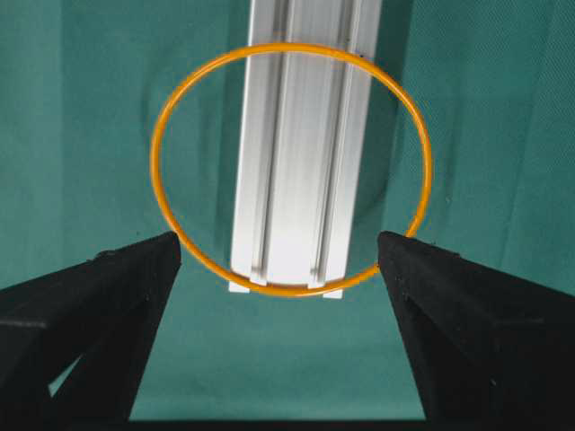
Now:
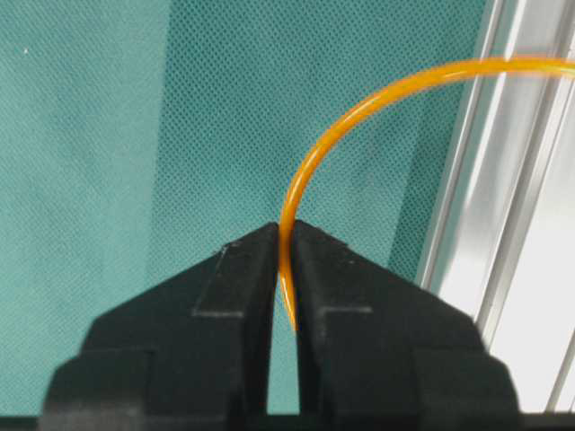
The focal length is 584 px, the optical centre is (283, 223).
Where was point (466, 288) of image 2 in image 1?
[257, 178]
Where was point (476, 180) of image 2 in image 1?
[250, 110]
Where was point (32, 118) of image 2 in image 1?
out of view
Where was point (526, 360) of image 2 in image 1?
[301, 221]
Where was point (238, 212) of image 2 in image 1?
[119, 149]
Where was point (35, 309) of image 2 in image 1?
out of view
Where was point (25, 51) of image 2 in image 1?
out of view
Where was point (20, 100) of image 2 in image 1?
out of view
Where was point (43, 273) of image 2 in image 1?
out of view
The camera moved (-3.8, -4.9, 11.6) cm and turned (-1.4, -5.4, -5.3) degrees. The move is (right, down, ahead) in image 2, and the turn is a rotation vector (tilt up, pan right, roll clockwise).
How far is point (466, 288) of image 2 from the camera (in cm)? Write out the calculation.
In image 1: (257, 178)
Lens distortion: small
With the camera's turn undone = (257, 178) rotated by (1.4, 5.4, 5.3) degrees = (317, 164)
Disparity in x = 317 − 466 = -149 px
Pixels from centre = 317 − 283 = 34 px
Depth = (focal length × move right − pixels from centre × move ahead) ÷ disparity = (584 × (-3.8) − 34 × 11.6) ÷ (-149) = (-2219.2 − 394.4) ÷ (-149) = -2613.6 ÷ (-149) = 17.5 cm
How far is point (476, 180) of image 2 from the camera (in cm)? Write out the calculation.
In image 1: (250, 110)
Lens distortion: small
With the camera's turn undone = (250, 110) rotated by (1.4, 5.4, 5.3) degrees = (316, 95)
Disparity in x = 316 − 476 = -160 px
Pixels from centre = 316 − 283 = 33 px
Depth = (focal length × move right − pixels from centre × move ahead) ÷ disparity = (584 × (-3.8) − 33 × 11.6) ÷ (-160) = (-2219.2 − 382.8) ÷ (-160) = -2602 ÷ (-160) = 16.3 cm
